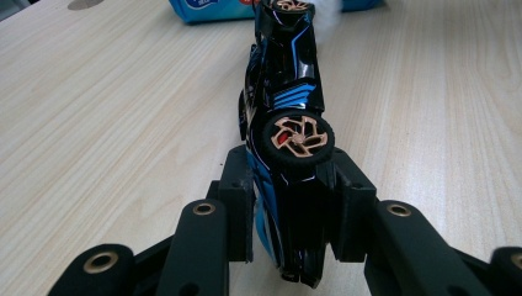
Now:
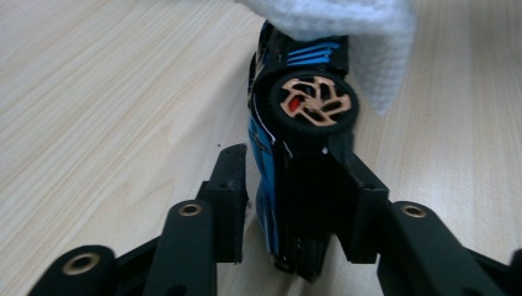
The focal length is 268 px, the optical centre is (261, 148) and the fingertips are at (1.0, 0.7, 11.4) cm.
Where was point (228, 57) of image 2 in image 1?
[228, 84]
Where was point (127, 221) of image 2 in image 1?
[141, 232]
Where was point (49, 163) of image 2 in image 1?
[71, 182]
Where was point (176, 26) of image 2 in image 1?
[182, 57]
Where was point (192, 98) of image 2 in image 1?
[197, 122]
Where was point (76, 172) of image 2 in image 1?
[95, 190]
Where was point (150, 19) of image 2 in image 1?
[159, 50]
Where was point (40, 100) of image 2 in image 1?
[61, 126]
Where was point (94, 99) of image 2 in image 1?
[109, 124]
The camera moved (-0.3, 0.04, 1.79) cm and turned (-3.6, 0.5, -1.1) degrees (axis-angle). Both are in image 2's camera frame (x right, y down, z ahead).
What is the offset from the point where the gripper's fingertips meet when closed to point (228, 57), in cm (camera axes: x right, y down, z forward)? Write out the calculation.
Same point in image 1: (228, 84)
Lens distortion: small
Corrected for the turn = (228, 84) rotated by (3.6, -0.5, 1.1) degrees = (226, 65)
Disparity in y = 65 - 57 = 8 px, too small to triangulate
Depth by eye ≈ 18.2 cm
Right of the camera = (x - centre x) · depth / focal length = (228 - 261) · 18.2 / 268 = -2.2 cm
Down from the camera = (y - centre y) · depth / focal length = (57 - 148) · 18.2 / 268 = -6.2 cm
Offset = (right, down, depth) - fingertips = (-2.2, -6.2, 18.2) - (1.0, 0.7, 11.4) = (-3.2, -6.9, 6.8) cm
Is that point where the fingertips would close? no
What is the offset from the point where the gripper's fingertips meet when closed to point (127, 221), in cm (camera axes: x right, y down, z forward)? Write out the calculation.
Same point in image 1: (141, 232)
Lens distortion: small
Corrected for the turn = (141, 232) rotated by (3.6, -0.5, 1.1) degrees = (139, 212)
Disparity in x = 139 - 127 = 12 px
Pixels from centre = 139 - 261 = -122 px
Depth = (focal length · move right - pixels from centre · move ahead) / disparity = (268 · (-0.3) - (-122) · 1.79) / 12 = (-80.4 - (-218.38)) / 12 = 137.98 / 12 = 11.5 cm
Right of the camera = (x - centre x) · depth / focal length = (127 - 261) · 11.5 / 268 = -5.8 cm
Down from the camera = (y - centre y) · depth / focal length = (221 - 148) · 11.5 / 268 = 3.1 cm
Offset = (right, down, depth) - fingertips = (-5.8, 3.1, 11.5) - (1.0, 0.7, 11.4) = (-6.8, 2.4, 0.1) cm
Is that point where the fingertips would close? no
